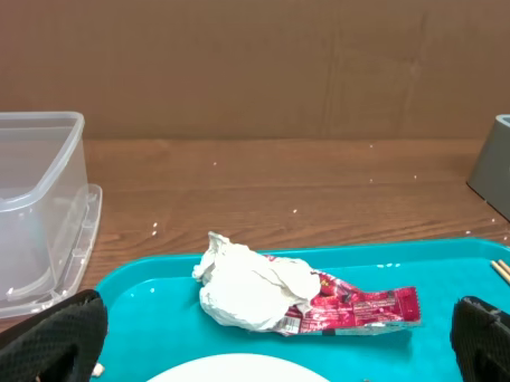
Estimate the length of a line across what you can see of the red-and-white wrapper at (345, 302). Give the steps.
Real span ≈ 4.1 cm
Opposite edges: (345, 282), (346, 334)
Apparent span = √((346 - 345)² + (334 - 282)²) = 52 px
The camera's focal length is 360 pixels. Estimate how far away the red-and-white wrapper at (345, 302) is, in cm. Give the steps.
Distance = focal length · real span / apparent span = 360 · 4.1 / 52 = 28.4 cm
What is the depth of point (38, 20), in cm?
48.9
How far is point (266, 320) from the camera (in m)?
0.263
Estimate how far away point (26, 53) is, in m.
0.507
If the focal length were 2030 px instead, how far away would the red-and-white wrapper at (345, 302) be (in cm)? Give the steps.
Distance = focal length · real span / apparent span = 2030 · 4.1 / 52 = 160.1 cm
